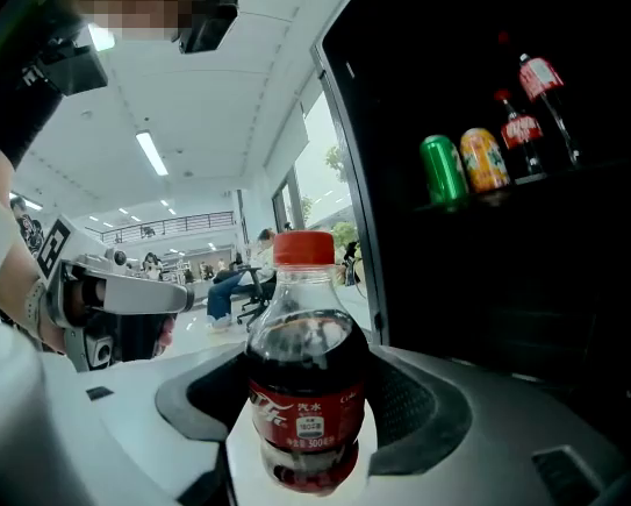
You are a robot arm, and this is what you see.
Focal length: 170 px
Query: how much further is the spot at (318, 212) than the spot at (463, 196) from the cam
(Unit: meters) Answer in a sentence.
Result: Behind the spot at (463, 196), at a greater camera distance, sits the spot at (318, 212), by 1.84 meters.
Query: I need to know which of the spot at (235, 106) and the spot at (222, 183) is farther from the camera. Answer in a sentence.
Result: Between the spot at (235, 106) and the spot at (222, 183), the greater distance from the camera belongs to the spot at (222, 183).
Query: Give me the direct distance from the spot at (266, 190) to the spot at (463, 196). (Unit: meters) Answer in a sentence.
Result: Taking depth into account, the spot at (266, 190) and the spot at (463, 196) are 3.42 meters apart.
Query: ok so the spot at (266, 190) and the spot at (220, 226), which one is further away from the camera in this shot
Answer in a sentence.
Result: As for the spot at (266, 190) and the spot at (220, 226), the farther away is the spot at (220, 226).
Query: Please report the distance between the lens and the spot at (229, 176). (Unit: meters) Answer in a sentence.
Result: The spot at (229, 176) has a depth from the camera of 3.65 meters.
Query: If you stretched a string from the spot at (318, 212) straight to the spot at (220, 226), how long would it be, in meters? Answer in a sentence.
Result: The distance of the spot at (318, 212) from the spot at (220, 226) is about 3.81 meters.
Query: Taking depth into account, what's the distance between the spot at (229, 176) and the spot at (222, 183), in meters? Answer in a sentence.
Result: The spot at (229, 176) and the spot at (222, 183) sit about 0.24 meters from each other.
